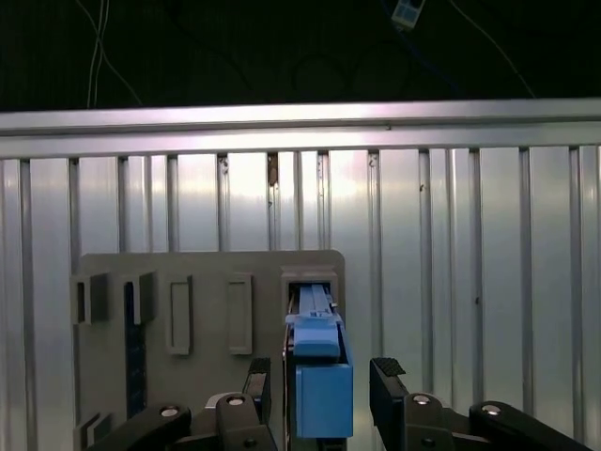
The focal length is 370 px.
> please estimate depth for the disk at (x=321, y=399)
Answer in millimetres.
134 millimetres
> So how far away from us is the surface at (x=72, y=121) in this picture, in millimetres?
295 millimetres
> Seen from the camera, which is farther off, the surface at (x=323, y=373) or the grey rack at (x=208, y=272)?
the grey rack at (x=208, y=272)
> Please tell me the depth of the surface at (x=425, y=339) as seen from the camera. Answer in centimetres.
29.7 centimetres
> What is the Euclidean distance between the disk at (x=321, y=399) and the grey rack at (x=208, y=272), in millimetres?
173 millimetres
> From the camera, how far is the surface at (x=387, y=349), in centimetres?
29.5 centimetres
